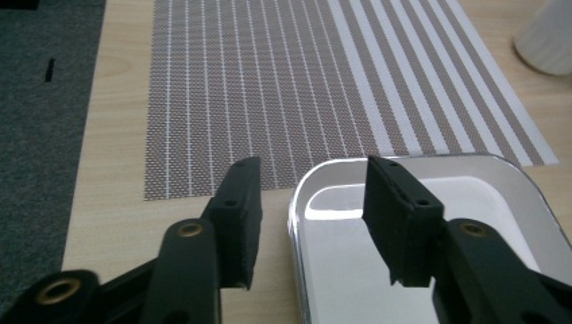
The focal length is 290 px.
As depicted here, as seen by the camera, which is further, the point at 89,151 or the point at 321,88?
the point at 321,88

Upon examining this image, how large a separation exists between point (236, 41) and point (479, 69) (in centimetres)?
22.0

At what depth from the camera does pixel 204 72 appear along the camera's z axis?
8.36 inches

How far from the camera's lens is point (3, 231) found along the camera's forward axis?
737 millimetres

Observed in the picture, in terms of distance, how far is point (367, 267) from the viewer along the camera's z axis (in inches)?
6.55

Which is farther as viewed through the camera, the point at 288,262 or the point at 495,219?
the point at 495,219

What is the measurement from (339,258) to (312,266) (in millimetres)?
17

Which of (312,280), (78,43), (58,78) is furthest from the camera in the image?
(78,43)

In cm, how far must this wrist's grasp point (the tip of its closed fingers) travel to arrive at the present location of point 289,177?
7.3

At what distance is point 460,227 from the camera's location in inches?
2.69

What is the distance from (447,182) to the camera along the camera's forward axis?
0.648ft

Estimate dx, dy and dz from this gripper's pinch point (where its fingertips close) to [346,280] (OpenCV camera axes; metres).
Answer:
(0.023, 0.058, 0.048)

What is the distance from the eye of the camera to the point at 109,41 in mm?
212

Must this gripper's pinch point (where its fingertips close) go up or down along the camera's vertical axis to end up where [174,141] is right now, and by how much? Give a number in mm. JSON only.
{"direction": "up", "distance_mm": 21}

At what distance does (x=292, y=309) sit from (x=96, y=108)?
0.561 feet

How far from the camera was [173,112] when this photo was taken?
0.635 feet

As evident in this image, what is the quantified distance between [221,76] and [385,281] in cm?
17.3

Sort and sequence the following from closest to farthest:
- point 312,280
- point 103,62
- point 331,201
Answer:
point 312,280 → point 331,201 → point 103,62

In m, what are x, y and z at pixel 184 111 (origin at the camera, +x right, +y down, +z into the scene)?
(-0.068, -0.034, 0.195)

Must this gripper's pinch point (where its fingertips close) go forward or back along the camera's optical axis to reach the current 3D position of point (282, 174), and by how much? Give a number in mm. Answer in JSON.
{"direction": "forward", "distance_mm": 73}

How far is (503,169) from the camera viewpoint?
18.8 centimetres

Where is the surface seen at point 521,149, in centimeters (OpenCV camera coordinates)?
(18.7, -1.0, 23.0)

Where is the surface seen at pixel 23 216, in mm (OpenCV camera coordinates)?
(-684, 142, 756)

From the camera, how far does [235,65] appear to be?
22.0 centimetres

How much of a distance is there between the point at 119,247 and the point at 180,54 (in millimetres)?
140

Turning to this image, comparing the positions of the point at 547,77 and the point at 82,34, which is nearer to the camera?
the point at 547,77

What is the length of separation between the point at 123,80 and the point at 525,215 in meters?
0.279
